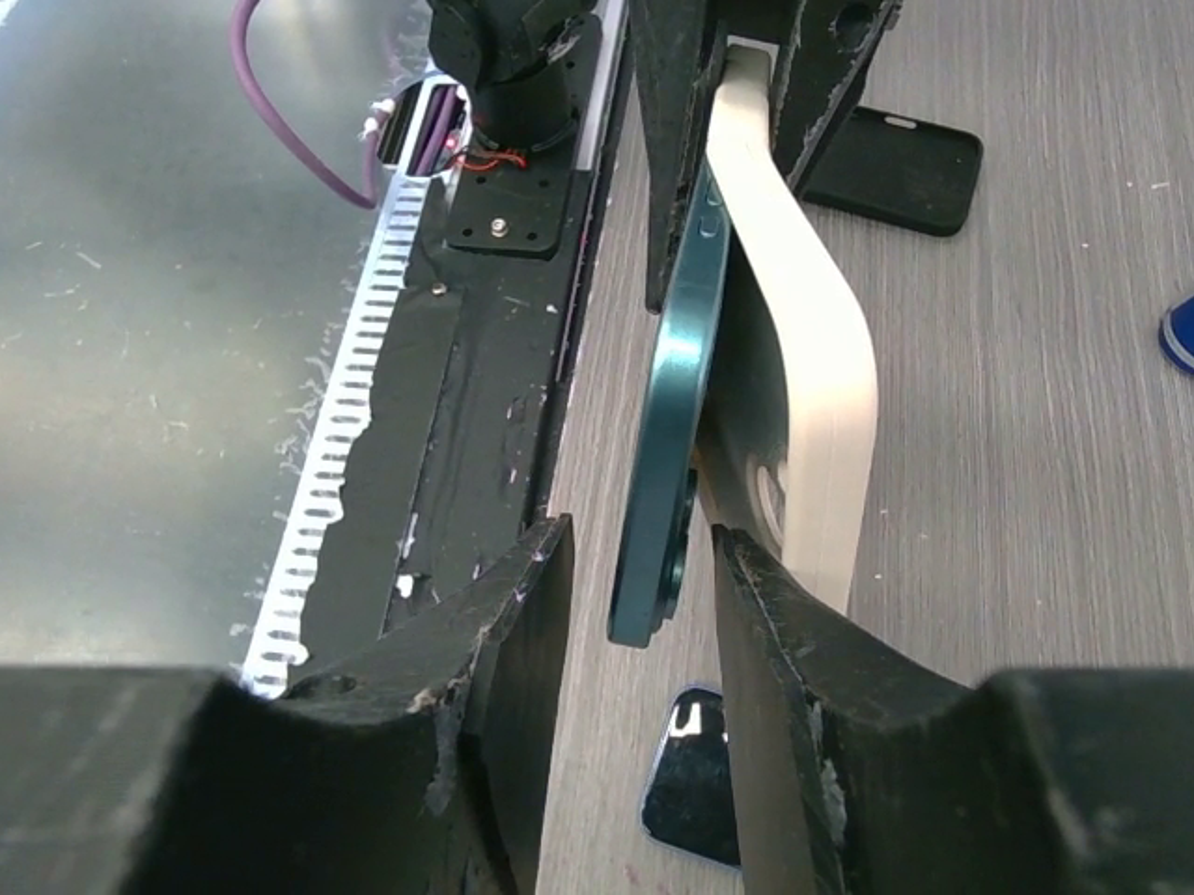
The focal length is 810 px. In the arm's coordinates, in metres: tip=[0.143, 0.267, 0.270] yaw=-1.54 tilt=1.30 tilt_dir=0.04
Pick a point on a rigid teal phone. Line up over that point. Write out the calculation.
Rigid teal phone: at (678, 439)
Going straight down, the gripper lands at: (640, 541)
Gap right in the picture ≈ 0.007 m
Gap up in the picture ≈ 0.003 m
Picture right, in the arm's axes = (cos(yaw), sin(yaw)) = (cos(-1.54), sin(-1.54)) = (0.031, -1.000)
Picture up, in the arm's axes = (-sin(yaw), cos(yaw)) = (1.000, 0.031)
Move = gap right · picture right + gap up · picture up = 0.007 · (0.031, -1.000) + 0.003 · (1.000, 0.031) = (0.003, -0.007) m
Goal = tip + move = (0.143, 0.267) + (0.003, -0.007) = (0.146, 0.260) m
Length of the move = √(0.003² + (-0.007)²) = 0.008 m
Lined up already (within 0.02 m)? 0.008 < 0.02, so yes
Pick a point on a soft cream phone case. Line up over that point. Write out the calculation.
Soft cream phone case: at (805, 355)
Going straight down, the gripper lands at: (640, 541)
Gap right in the picture ≈ 0.025 m
Gap up in the picture ≈ 0.014 m
Picture right, in the arm's axes = (cos(yaw), sin(yaw)) = (cos(-1.54), sin(-1.54)) = (0.031, -1.000)
Picture up, in the arm's axes = (-sin(yaw), cos(yaw)) = (1.000, 0.031)
Move = gap right · picture right + gap up · picture up = 0.025 · (0.031, -1.000) + 0.014 · (1.000, 0.031) = (0.015, -0.025) m
Goal = tip + move = (0.143, 0.267) + (0.015, -0.025) = (0.158, 0.242) m
Length of the move = √(0.015² + (-0.025)²) = 0.029 m
Lined up already (within 0.02 m)? 0.029 ≥ 0.02, so no
